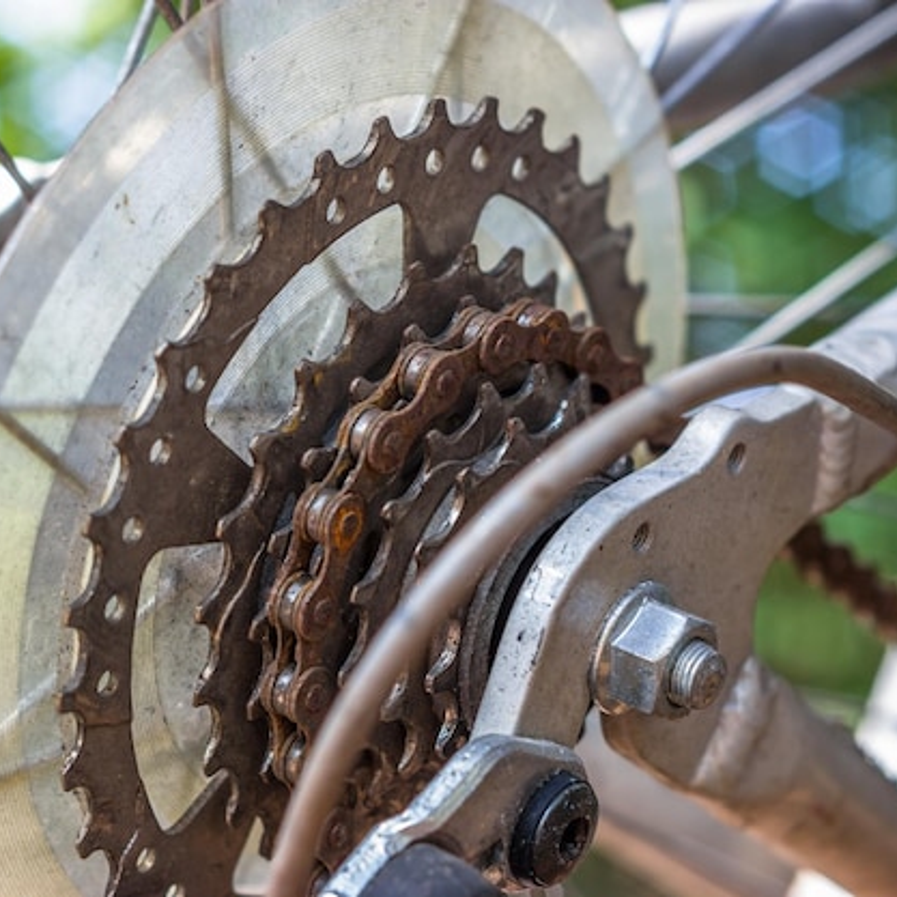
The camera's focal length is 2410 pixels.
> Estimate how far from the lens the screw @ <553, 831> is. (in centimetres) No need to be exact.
Roughly 31 centimetres
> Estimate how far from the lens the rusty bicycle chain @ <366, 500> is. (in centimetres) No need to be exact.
Roughly 32 centimetres
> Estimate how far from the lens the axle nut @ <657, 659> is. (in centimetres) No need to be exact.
Roughly 32 centimetres
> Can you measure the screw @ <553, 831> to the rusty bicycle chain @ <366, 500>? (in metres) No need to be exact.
Roughly 0.05 metres
